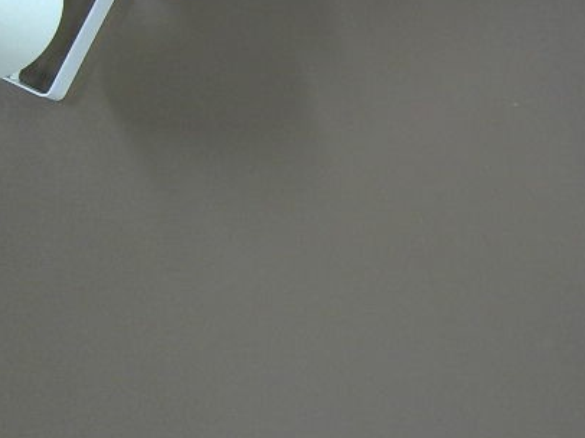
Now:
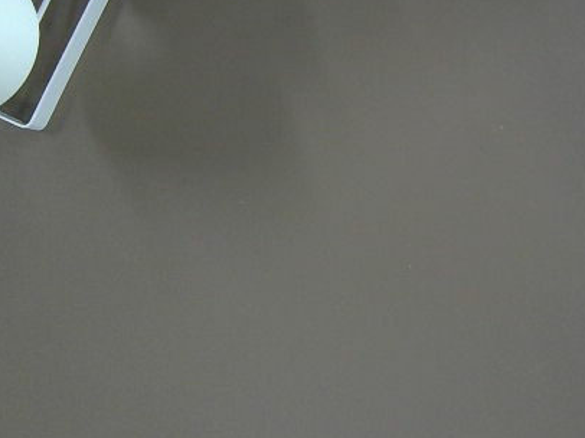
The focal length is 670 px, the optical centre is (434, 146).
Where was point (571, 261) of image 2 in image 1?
[581, 237]
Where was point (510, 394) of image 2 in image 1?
[519, 367]
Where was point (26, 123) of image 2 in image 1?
[45, 92]
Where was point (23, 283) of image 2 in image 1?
[39, 249]
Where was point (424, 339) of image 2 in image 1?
[434, 311]
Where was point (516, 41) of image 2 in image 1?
[530, 19]
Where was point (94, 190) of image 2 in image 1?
[110, 160]
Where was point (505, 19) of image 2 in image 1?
out of view
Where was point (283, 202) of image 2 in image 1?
[296, 174]
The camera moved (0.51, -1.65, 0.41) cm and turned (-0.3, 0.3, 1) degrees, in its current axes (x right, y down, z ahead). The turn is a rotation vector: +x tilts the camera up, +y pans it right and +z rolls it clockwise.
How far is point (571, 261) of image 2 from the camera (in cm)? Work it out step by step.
In image 1: (581, 237)
Lens distortion: small
Without the rotation = (581, 237) rotated by (0.3, -0.3, -1) degrees = (579, 231)
Parallax in y = 231 - 261 = -30 px
Pixels from centre = 231 - 146 = 85 px
Depth = (focal length · move down - pixels from centre · move ahead) / parallax = (670 · (-1.65) - 85 · 0.41) / (-30) = (-1105.5 - 34.85) / (-30) = -1140.35 / (-30) = 38.0 cm
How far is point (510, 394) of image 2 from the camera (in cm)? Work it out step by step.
In image 1: (519, 367)
Lens distortion: small
Without the rotation = (519, 367) rotated by (0.3, -0.3, -1) degrees = (519, 361)
Parallax in y = 361 - 394 = -33 px
Pixels from centre = 361 - 146 = 215 px
Depth = (focal length · move down - pixels from centre · move ahead) / parallax = (670 · (-1.65) - 215 · 0.41) / (-33) = (-1105.5 - 88.15) / (-33) = -1193.65 / (-33) = 36.2 cm
